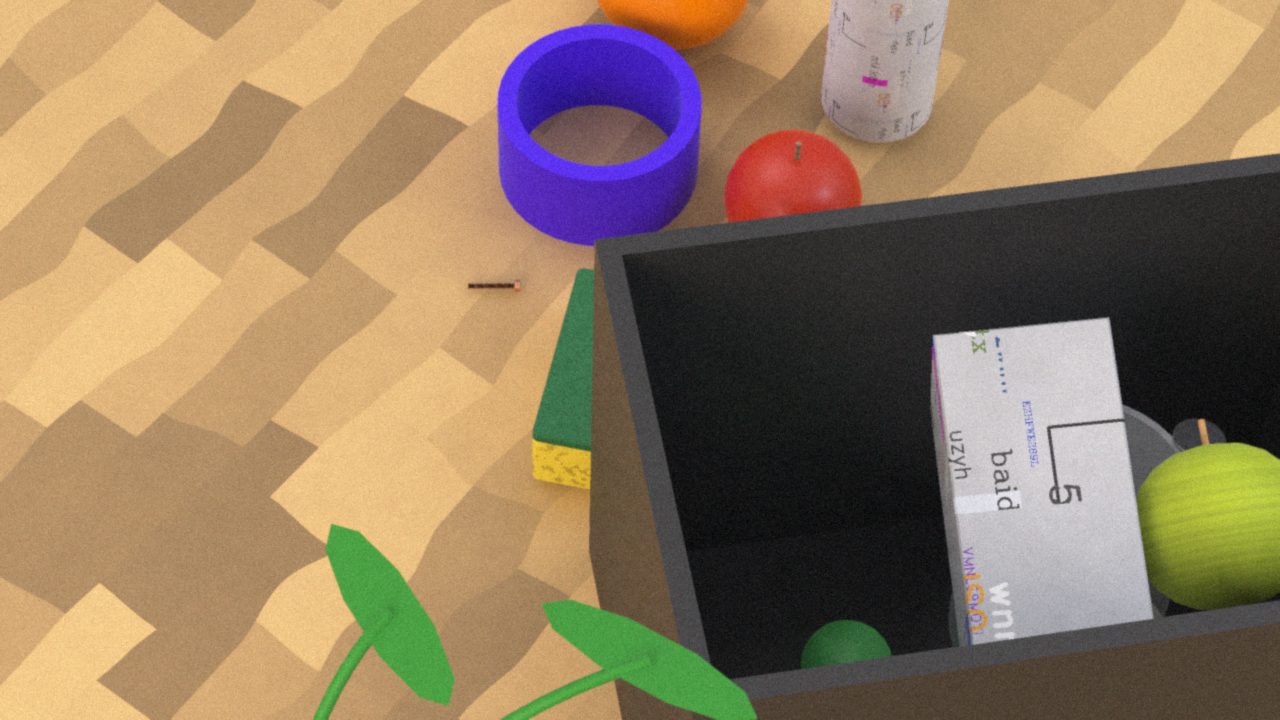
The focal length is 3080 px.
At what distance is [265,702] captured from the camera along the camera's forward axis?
1.28 metres

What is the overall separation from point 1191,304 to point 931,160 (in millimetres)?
245

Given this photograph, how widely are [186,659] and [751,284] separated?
11.92 inches

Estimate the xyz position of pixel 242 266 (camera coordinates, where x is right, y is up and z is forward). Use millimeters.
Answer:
(-182, 43, 1406)

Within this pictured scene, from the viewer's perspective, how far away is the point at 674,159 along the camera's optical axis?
1.39 meters

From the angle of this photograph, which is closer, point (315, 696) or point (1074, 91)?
point (315, 696)

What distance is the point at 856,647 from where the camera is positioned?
4.105ft

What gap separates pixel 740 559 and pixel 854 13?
257 mm

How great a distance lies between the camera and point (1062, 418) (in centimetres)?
113.3

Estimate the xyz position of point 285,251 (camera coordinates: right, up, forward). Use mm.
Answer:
(-163, 50, 1412)

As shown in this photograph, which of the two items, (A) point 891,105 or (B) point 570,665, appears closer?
(B) point 570,665

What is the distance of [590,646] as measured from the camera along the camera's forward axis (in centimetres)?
84.8

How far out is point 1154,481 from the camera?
1134mm

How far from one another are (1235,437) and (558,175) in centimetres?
32.0

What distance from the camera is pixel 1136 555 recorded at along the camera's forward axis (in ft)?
3.65

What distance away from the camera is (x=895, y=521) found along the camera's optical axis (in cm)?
133.0

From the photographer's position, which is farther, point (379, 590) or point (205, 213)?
point (205, 213)
